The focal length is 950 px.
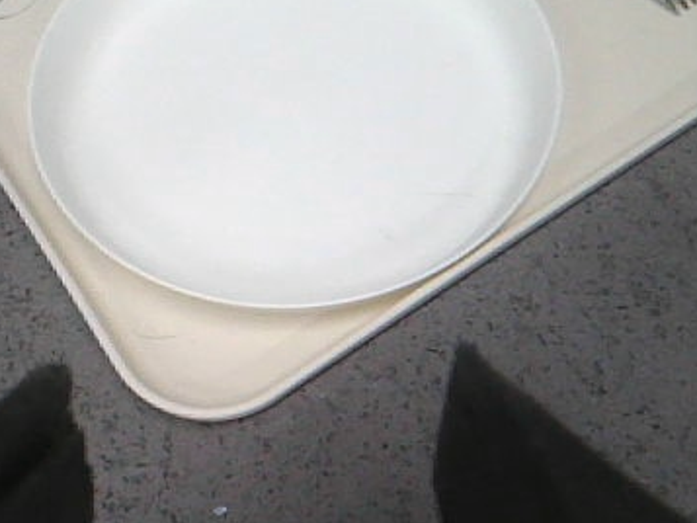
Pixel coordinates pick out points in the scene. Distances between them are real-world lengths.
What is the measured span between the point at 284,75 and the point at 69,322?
0.121 m

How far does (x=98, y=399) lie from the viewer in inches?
11.60

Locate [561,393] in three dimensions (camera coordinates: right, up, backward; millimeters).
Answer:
(64, -40, -299)

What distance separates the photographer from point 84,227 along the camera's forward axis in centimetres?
30.1

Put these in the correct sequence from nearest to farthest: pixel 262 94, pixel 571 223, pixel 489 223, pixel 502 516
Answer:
pixel 502 516
pixel 489 223
pixel 571 223
pixel 262 94

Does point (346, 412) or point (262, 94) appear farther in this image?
point (262, 94)

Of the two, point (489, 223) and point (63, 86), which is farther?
point (63, 86)

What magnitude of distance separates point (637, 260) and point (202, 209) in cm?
14.4

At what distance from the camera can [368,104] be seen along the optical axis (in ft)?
1.134

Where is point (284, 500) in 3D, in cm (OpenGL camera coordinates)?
(-1.9, -6.9, -28.1)

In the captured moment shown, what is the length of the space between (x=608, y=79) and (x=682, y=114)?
1.14 inches

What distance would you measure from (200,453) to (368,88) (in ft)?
0.476

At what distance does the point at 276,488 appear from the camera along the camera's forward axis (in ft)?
0.927

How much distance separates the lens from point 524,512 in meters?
0.099

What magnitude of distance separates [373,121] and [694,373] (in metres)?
0.132

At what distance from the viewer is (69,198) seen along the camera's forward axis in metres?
0.310

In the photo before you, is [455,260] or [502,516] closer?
[502,516]

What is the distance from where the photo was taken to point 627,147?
0.339 metres

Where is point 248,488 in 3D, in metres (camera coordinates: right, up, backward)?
(-0.029, -0.066, -0.282)

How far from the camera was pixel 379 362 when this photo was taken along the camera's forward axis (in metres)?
0.303

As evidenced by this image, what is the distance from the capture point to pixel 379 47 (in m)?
0.358

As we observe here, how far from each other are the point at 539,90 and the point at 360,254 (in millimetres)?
87

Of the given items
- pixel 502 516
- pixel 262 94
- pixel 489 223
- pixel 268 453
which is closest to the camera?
pixel 502 516
